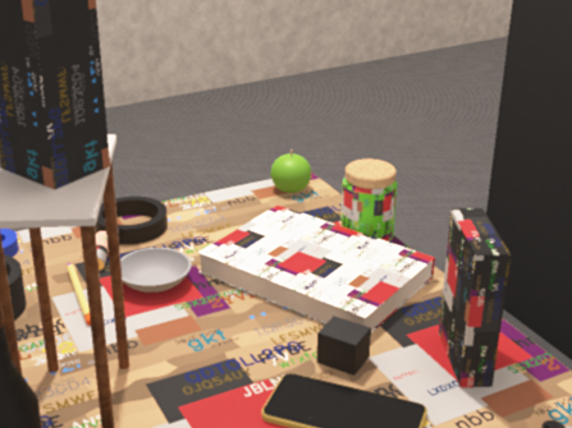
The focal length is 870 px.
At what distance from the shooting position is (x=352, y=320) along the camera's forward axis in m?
0.977

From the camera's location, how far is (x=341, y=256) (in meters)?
1.083

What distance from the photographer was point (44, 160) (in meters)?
0.710

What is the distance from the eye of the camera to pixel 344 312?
97.9 centimetres

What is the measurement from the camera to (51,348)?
0.906m

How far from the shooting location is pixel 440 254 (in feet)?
9.541

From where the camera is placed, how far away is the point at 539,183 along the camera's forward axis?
7.720 feet

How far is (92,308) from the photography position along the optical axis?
0.726 meters

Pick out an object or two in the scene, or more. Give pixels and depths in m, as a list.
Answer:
- box [41, 46]: 0.664 m
- pen [78, 293]: 1.042 m

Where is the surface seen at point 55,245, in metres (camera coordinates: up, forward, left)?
(-0.042, 1.161, 0.306)

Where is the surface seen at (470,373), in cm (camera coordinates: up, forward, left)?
(-16.4, 89.2, -19.0)
